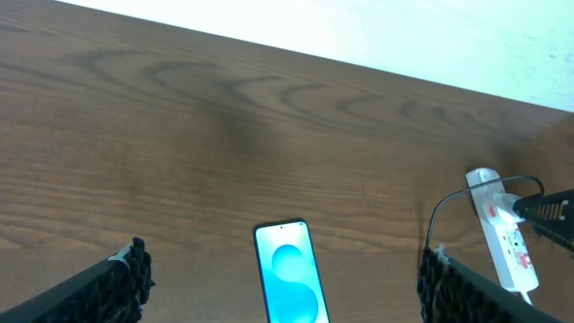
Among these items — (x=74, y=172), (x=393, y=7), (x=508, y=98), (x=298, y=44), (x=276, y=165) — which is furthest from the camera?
(x=508, y=98)

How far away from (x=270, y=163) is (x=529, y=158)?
0.59 metres

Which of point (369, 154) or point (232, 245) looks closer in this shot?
point (232, 245)

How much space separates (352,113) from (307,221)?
0.22m

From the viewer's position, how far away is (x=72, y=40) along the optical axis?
17.21 inches

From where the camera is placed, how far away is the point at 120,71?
17.42 inches

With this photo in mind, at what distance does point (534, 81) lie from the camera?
695mm

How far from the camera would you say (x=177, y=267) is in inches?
14.38

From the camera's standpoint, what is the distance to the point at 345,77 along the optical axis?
58.9cm

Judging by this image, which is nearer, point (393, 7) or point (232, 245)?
point (232, 245)

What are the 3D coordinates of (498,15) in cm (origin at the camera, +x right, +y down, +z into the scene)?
(35.8, -24.7, 52.4)

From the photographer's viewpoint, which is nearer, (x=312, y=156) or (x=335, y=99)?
(x=312, y=156)

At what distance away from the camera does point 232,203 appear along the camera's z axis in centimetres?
41.8

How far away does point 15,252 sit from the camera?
1.053ft

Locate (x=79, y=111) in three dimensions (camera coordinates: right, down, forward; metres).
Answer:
(-0.266, -0.065, 0.401)

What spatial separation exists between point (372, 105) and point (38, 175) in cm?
51.1

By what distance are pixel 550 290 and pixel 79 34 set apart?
2.812 ft

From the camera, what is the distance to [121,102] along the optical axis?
42.4cm

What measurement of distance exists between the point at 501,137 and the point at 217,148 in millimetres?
610

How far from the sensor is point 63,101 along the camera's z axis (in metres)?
0.40

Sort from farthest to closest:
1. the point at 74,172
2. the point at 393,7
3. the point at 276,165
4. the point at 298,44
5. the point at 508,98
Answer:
the point at 508,98, the point at 298,44, the point at 393,7, the point at 276,165, the point at 74,172

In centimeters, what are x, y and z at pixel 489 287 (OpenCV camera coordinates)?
(4.5, 2.8, 7.0)

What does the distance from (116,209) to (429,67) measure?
1.989 feet
